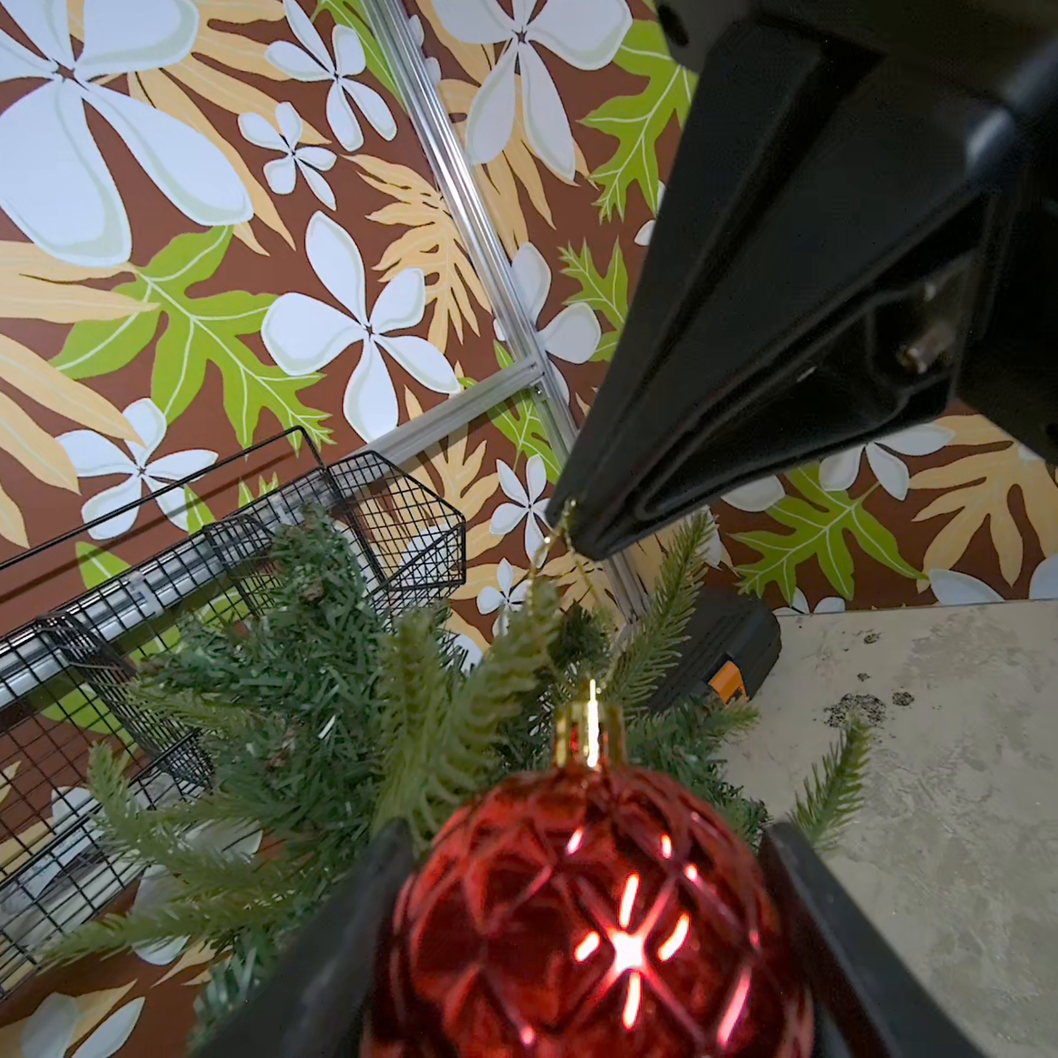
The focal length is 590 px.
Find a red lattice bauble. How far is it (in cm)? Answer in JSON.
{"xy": [584, 931], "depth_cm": 6.2}
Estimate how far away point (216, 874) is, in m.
0.193
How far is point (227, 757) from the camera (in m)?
0.165
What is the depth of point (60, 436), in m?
0.418
